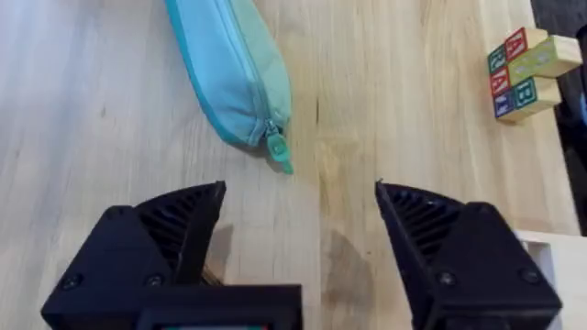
which of the point at (x=380, y=283) and the point at (x=412, y=51) does the camera see from farther away
Tell me briefly.
It's the point at (x=412, y=51).

What distance separates the point at (x=380, y=283) from the point at (x=293, y=46)? Tell me briefly.
About 27.0 cm, straight-line.

camera to the point at (x=293, y=46) distance pls
Tell me briefly.
It's about 38.0 cm away.

distance camera the point at (x=503, y=61)
Tell me briefly.
The depth is 40.6 cm.

Does the point at (x=505, y=78) lie farther from the camera than the point at (x=319, y=266)?
Yes.

Please tell me the depth of the point at (x=414, y=87) as seen from the camera. Tell me briefly.
It's 40.0 cm away.

